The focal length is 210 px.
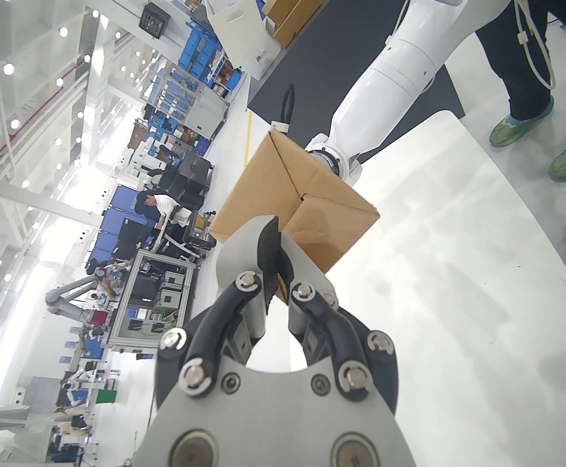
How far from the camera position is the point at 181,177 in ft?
13.83

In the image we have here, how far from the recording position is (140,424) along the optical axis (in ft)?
10.31

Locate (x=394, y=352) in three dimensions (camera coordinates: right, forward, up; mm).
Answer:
(40, 69, -39)

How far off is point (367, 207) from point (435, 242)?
39.7 cm

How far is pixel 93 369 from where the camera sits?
489.9 cm

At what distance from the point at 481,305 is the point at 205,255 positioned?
3.31 metres

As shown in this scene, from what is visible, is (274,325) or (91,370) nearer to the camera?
(274,325)

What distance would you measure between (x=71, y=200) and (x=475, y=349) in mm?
8116

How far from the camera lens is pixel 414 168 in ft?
1.64

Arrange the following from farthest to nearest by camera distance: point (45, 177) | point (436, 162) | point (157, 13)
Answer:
point (45, 177) → point (157, 13) → point (436, 162)

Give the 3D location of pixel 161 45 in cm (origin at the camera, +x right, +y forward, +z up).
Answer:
(-297.7, 510.9, 492.7)

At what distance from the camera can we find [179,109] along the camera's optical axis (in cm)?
532.1

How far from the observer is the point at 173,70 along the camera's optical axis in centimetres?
509.0

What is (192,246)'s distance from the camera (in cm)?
322.2

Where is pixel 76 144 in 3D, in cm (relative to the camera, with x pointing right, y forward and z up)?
(-591.2, 586.9, 270.7)

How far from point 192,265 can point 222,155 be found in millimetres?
2590

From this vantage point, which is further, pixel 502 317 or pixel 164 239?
pixel 164 239

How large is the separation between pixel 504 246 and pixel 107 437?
25.067 ft

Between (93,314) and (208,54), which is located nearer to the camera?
(93,314)

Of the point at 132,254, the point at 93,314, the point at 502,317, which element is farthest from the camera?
the point at 132,254

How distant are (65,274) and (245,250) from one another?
24.481 ft

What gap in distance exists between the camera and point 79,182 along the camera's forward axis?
586.7 cm

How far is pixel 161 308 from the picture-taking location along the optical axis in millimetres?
2833
